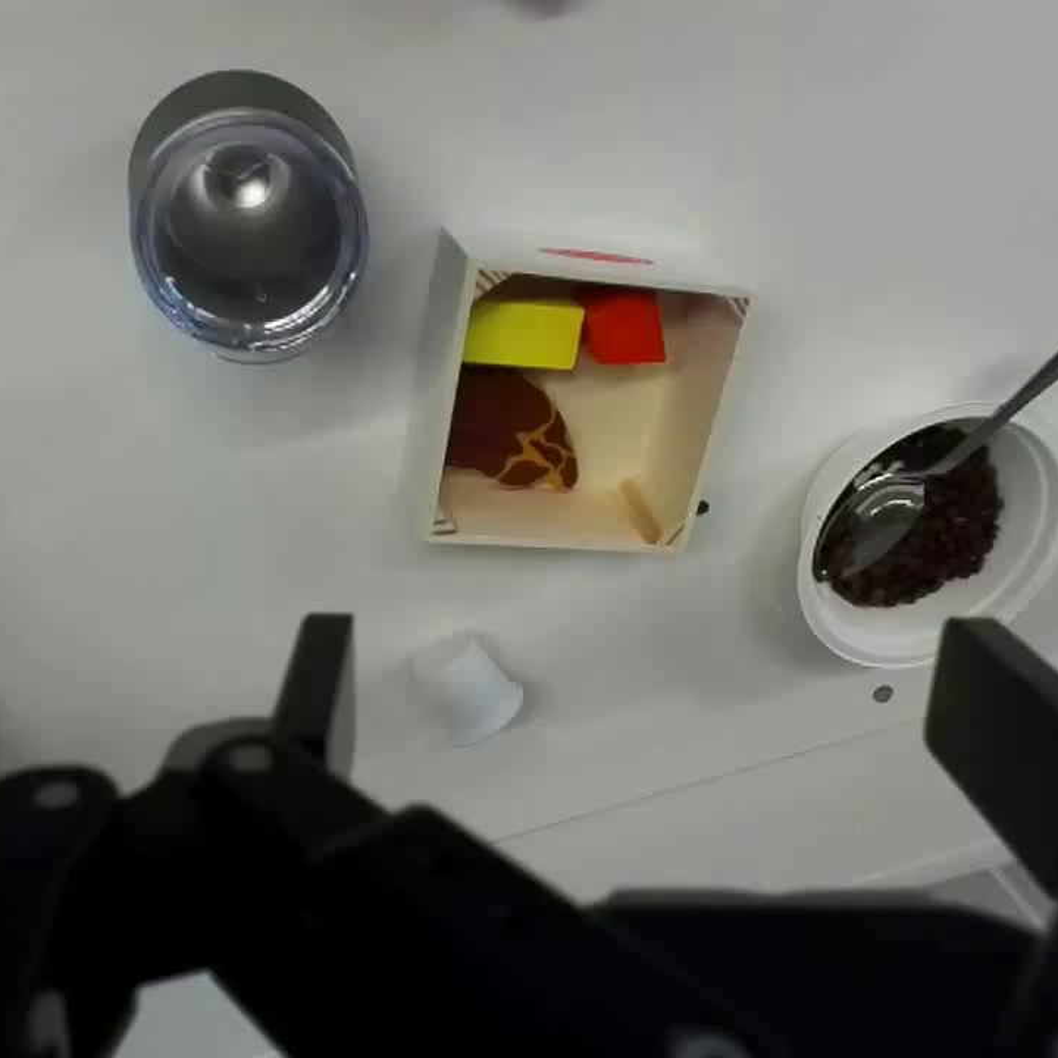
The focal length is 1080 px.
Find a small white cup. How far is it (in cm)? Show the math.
Position in the image: (466, 686)
Edge pixels: (430, 642), (497, 731)
Size in pixels = √((497 − 430)² + (731 − 642)²) = 111 px
Actual size ≈ 6.1 cm
Distance = focal length × actual size ÷ size in pixels = 1080 × 6.1 ÷ 111 = 59.4 cm
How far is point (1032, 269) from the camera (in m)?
0.551
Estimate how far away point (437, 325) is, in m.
0.487
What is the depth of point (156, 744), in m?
0.596
